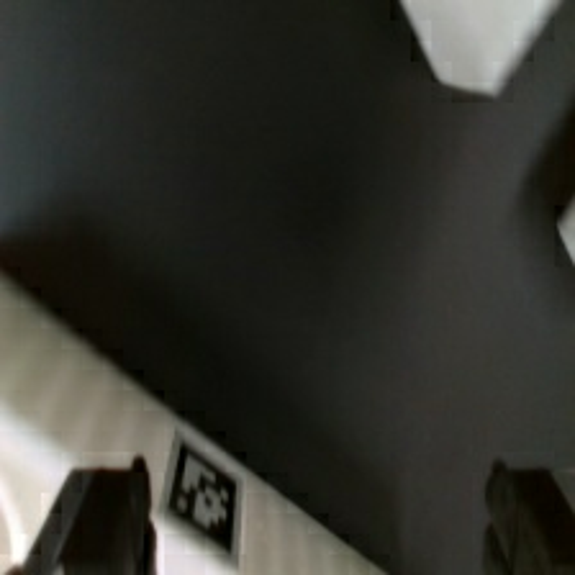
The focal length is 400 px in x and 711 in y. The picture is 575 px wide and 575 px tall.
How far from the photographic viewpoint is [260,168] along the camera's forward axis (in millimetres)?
125

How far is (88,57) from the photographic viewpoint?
0.116m

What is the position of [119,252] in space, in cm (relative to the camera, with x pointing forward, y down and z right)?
(12.6, -0.5, -5.4)

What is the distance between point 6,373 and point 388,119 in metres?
0.115

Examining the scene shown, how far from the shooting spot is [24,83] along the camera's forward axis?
11.6 centimetres

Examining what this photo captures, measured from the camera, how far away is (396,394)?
14.2 cm

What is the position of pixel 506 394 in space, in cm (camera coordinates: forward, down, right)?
(14.5, 2.2, 7.7)

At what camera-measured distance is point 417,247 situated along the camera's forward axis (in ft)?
0.437

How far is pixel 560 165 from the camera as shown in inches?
5.19

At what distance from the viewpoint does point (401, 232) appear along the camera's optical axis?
13.2 cm

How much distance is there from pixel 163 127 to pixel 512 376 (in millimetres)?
127

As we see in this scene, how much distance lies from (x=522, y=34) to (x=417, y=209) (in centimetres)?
4.3

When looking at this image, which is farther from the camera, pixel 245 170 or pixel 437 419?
pixel 437 419

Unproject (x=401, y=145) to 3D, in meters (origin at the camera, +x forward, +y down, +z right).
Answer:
(0.127, -0.024, 0.034)

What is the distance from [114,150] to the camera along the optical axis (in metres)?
0.121

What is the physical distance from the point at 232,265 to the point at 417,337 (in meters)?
0.064

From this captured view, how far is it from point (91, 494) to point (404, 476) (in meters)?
0.109

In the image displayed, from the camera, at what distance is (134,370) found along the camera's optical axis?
133 millimetres

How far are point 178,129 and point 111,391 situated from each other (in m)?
0.050

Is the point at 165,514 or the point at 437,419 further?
the point at 437,419

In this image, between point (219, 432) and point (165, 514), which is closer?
point (165, 514)
